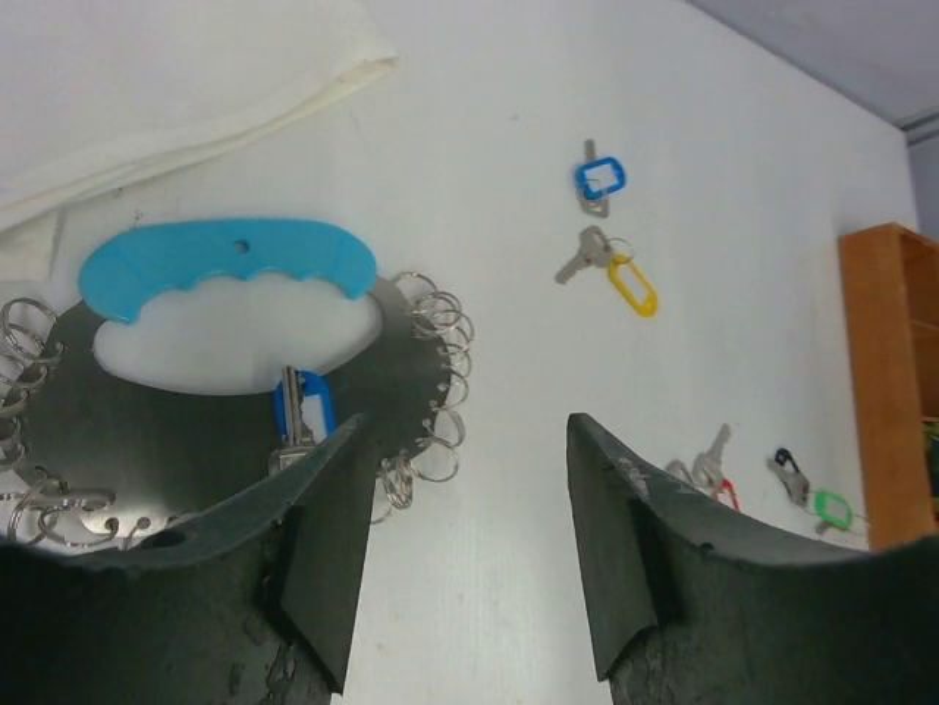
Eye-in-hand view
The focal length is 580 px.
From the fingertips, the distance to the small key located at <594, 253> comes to 234mm.
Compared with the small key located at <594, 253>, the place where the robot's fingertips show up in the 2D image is lower.
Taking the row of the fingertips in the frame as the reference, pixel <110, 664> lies below it.
